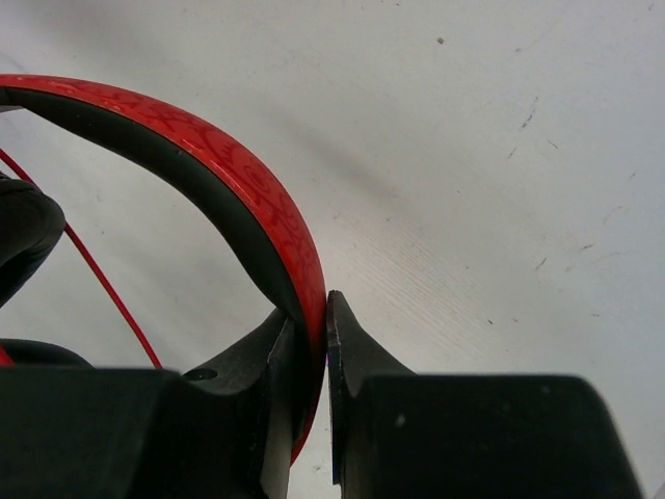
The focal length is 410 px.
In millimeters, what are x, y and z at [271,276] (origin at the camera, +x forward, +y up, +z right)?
(110, -5, -16)

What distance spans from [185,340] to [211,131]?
29.7 cm

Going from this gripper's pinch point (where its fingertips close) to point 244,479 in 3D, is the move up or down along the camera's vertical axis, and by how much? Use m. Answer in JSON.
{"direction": "down", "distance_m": 0.021}

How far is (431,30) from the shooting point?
0.39 meters

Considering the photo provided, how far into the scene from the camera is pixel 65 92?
10.1 centimetres

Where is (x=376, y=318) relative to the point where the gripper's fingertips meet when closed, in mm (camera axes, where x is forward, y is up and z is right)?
(212, -39, 45)

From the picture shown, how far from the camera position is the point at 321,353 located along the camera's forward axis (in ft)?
0.40

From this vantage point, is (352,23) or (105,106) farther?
(352,23)

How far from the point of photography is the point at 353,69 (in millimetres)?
387

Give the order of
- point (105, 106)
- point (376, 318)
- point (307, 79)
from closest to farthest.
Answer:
1. point (105, 106)
2. point (376, 318)
3. point (307, 79)

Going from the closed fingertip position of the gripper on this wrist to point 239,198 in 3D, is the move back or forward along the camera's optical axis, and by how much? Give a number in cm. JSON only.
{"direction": "back", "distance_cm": 4.7}

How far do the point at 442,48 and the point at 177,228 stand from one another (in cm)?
30.3

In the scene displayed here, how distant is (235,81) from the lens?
39.1 centimetres

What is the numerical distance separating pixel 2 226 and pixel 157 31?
354mm

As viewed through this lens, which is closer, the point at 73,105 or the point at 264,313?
the point at 73,105

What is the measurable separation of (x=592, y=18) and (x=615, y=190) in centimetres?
16.7

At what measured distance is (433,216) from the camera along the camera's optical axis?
0.37 meters

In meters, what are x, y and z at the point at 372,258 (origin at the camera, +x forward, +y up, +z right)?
(0.367, -0.002, 0.036)

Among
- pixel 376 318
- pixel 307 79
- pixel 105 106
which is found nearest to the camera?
pixel 105 106

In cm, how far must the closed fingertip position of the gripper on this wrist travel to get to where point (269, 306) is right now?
22.5

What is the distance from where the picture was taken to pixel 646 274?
1.162ft

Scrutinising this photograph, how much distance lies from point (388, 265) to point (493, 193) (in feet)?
0.38

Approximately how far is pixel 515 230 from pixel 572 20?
0.692ft

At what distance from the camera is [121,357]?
0.37m

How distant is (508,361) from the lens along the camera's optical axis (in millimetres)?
352

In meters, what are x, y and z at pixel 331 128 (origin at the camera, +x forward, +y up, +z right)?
(0.382, 0.120, -0.001)

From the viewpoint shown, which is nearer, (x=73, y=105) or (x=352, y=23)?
(x=73, y=105)
